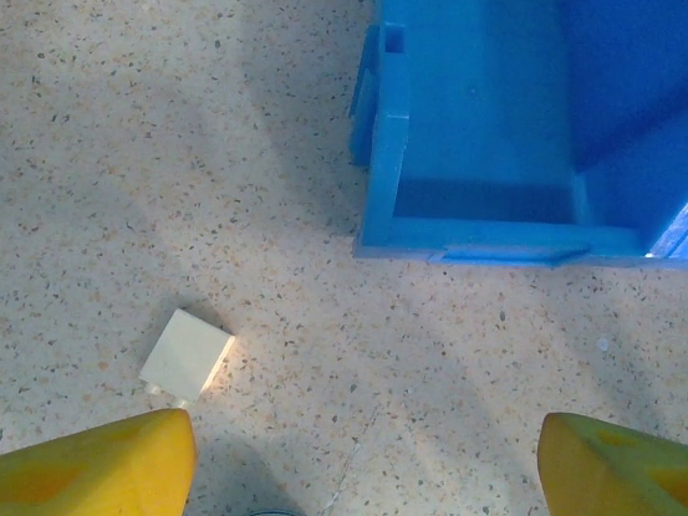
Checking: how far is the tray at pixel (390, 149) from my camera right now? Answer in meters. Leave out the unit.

0.187

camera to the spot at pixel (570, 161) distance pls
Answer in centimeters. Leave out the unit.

29.7

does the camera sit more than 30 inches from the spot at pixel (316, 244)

no

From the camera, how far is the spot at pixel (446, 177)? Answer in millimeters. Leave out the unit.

288

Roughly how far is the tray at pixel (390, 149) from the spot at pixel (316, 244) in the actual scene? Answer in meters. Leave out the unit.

0.100

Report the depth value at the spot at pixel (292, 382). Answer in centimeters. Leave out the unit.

25.9

